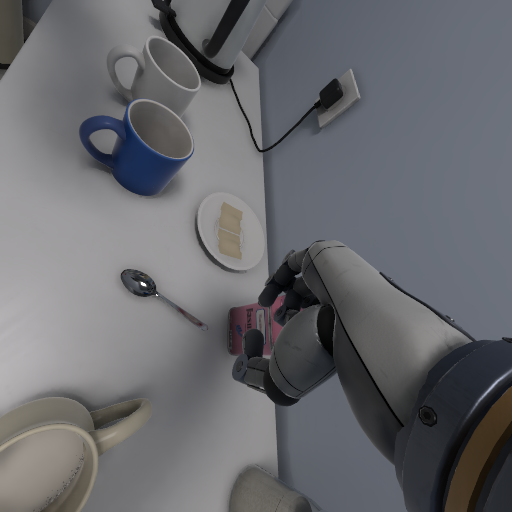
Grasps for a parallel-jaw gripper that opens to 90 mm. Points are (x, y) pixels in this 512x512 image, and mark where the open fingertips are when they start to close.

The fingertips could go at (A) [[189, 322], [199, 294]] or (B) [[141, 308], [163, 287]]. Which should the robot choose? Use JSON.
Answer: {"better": "B", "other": "slips"}

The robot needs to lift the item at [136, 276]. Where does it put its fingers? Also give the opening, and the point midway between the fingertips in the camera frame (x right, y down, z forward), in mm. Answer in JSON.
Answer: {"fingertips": [[154, 308], [168, 291]], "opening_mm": 29, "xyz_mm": [-125, 57, 294]}

